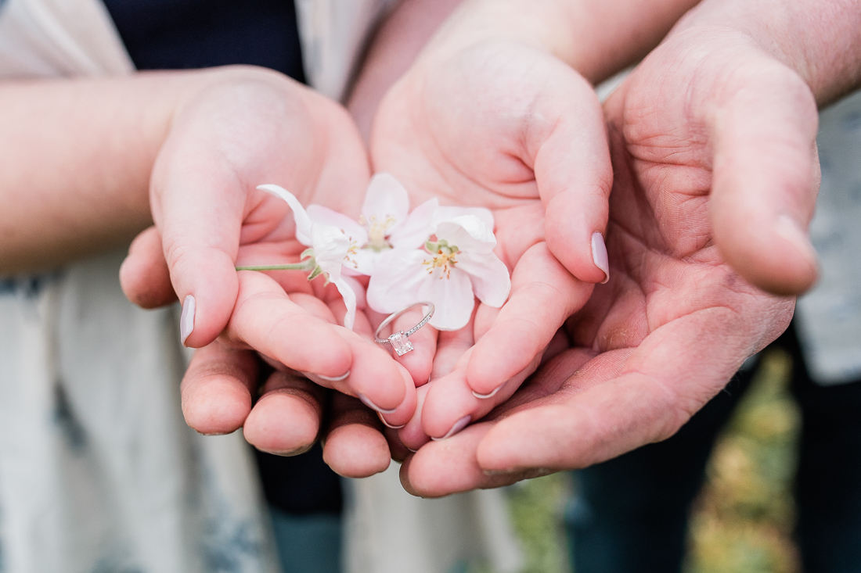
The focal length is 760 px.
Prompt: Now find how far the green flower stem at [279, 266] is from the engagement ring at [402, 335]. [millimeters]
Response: 40 millimeters

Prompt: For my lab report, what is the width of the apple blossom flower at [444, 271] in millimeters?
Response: 41 millimeters

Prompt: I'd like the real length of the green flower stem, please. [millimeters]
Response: 22 millimeters

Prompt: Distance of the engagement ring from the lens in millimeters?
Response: 203 millimeters

